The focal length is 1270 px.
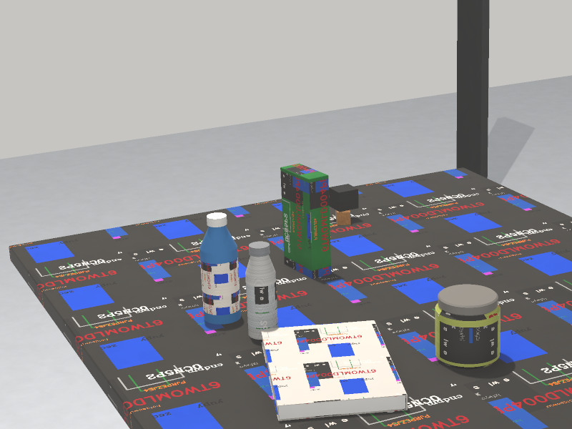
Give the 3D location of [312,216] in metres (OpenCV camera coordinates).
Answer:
(0.043, 0.003, 2.040)

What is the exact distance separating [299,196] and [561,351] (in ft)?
1.670

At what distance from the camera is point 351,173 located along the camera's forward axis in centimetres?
576.5

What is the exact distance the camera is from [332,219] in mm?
2359

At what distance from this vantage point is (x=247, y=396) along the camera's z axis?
167.9 cm

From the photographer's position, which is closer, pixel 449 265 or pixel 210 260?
pixel 210 260

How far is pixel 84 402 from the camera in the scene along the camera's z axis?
144.86 inches

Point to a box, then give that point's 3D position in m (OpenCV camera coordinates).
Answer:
(306, 220), at (0.033, 0.010, 2.051)

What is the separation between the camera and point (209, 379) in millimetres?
1733

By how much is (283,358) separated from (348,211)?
2.048 feet

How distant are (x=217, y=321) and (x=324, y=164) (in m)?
4.034

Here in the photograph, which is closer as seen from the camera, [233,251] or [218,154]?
[233,251]

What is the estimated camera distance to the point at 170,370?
5.786ft

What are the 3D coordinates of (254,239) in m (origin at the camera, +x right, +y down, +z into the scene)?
(-0.056, 0.044, 2.270)

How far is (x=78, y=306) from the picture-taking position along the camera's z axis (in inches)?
78.78

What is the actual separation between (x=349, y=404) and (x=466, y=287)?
26.7cm

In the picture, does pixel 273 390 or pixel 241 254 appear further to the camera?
pixel 241 254

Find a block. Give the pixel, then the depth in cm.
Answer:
(343,197), 231.0 cm

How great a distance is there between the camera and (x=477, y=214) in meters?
2.354
